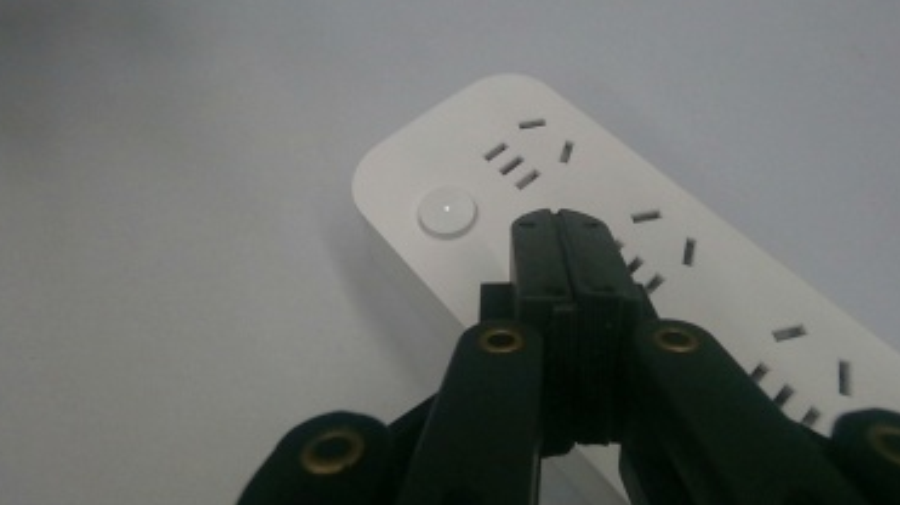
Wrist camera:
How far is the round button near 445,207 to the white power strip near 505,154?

0.024 metres

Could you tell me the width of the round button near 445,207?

0.015 metres

